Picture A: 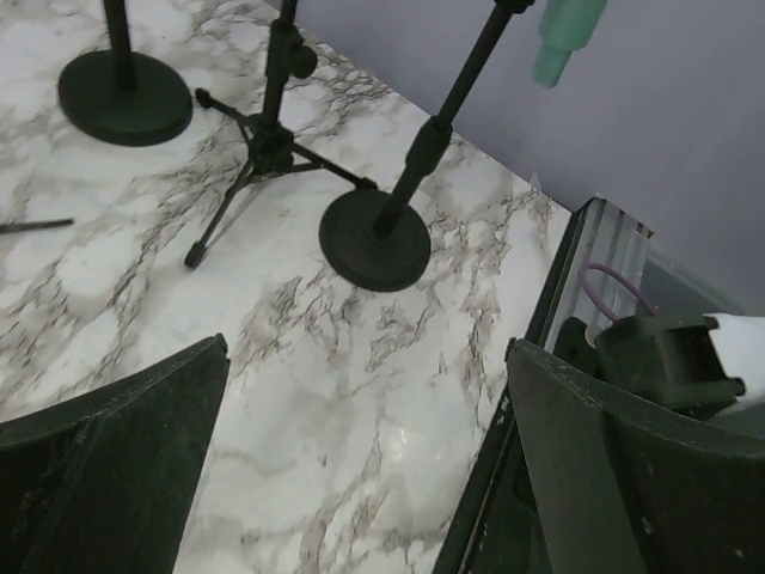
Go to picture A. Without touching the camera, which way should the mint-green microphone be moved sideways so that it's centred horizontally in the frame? left
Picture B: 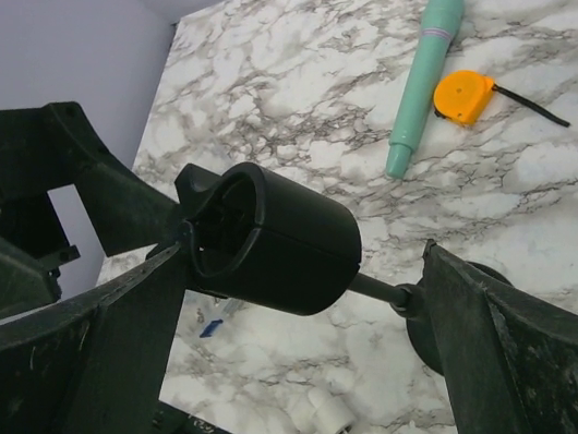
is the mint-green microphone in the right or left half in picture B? right
